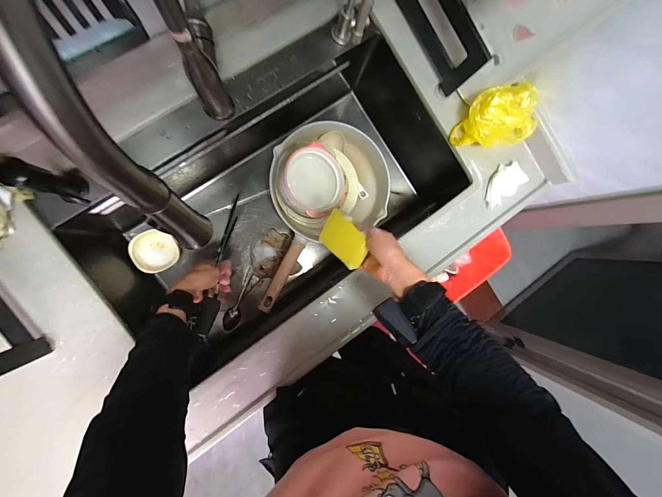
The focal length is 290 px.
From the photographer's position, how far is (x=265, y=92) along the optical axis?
1.767 ft

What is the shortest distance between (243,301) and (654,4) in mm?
882

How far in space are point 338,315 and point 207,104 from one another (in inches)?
17.29

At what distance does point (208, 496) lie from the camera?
4.089ft

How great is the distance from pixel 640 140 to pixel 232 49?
0.70 m

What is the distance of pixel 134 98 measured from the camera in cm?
47.4

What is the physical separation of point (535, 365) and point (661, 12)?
1.22m

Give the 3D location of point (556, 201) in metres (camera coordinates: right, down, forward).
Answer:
(0.498, -0.105, 0.635)

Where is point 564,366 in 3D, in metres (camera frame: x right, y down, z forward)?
(0.901, 0.454, 1.111)

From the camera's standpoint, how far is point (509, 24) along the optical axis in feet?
1.49

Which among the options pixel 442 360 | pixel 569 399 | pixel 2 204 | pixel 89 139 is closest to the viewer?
pixel 89 139

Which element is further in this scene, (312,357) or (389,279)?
(312,357)

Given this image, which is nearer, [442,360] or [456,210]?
[442,360]

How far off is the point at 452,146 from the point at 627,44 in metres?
0.27

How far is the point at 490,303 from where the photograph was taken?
1.52 meters

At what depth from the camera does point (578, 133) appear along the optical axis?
0.54 metres

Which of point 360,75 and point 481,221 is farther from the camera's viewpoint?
point 360,75

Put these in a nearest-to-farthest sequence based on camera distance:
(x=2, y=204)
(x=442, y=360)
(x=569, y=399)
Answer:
(x=442, y=360) < (x=2, y=204) < (x=569, y=399)

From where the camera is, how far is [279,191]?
65.3 centimetres

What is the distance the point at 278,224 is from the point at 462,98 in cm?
49.3

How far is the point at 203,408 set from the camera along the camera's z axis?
1.684 ft

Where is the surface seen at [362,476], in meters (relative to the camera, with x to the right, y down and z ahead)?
(0.031, 0.223, 0.282)

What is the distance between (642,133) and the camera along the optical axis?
461mm
